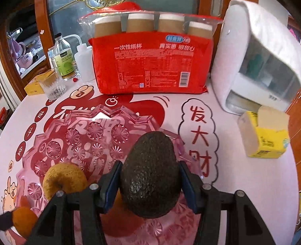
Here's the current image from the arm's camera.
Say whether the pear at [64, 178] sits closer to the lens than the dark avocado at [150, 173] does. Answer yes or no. no
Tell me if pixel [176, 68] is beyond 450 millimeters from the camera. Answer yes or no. no
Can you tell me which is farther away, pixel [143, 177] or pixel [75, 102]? pixel [75, 102]
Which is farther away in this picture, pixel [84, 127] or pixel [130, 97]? pixel [130, 97]
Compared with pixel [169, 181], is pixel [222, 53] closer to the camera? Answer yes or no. no
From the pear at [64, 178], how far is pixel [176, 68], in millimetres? ~281 millimeters
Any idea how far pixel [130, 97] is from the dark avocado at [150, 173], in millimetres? ~237 millimeters
